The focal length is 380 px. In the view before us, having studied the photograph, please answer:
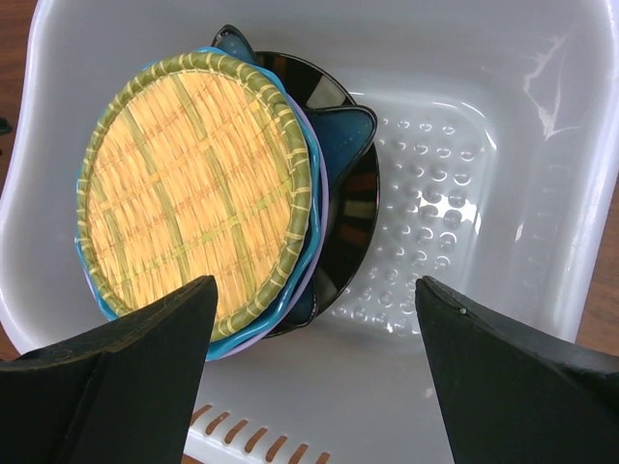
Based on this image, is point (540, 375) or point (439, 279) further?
point (439, 279)

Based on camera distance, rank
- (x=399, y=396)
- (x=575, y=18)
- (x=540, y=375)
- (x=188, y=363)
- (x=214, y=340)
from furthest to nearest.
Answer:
(x=399, y=396)
(x=214, y=340)
(x=575, y=18)
(x=188, y=363)
(x=540, y=375)

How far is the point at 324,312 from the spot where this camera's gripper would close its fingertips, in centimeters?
18.0

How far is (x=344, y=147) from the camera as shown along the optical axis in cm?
24.2

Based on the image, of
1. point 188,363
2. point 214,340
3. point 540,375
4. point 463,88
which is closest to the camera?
point 540,375

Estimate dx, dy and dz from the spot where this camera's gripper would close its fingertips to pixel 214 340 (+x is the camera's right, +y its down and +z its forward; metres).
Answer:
(-0.058, 0.041, 0.070)

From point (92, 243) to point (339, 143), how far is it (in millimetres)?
183

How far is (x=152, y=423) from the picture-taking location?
0.093 metres

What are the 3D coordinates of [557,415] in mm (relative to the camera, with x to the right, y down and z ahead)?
(39, 29, 61)

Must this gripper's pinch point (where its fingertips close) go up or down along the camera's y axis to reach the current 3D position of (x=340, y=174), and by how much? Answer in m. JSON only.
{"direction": "up", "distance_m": 0.058}

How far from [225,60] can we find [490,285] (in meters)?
0.237

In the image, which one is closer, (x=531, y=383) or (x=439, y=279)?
(x=531, y=383)

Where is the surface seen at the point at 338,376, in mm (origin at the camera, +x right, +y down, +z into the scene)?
(15, 97, 265)

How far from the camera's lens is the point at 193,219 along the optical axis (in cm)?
24.3

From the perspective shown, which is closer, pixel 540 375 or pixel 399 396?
pixel 540 375

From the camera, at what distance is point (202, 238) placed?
9.37 inches

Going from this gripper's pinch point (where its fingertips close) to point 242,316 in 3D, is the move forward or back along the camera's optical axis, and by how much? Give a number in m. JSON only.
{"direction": "forward", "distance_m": 0.061}

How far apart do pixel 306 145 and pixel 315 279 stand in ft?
0.343

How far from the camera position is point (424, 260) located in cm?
29.9

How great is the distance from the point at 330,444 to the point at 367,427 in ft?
0.086

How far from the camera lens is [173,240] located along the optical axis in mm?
247

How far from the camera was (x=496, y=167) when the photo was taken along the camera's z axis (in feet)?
0.930

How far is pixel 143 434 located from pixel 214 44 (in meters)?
0.269

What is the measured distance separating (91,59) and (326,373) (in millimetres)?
285

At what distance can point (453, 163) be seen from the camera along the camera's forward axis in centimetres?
29.5

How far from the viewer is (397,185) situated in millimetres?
308

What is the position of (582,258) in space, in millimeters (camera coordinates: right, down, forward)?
(101, 8, 143)
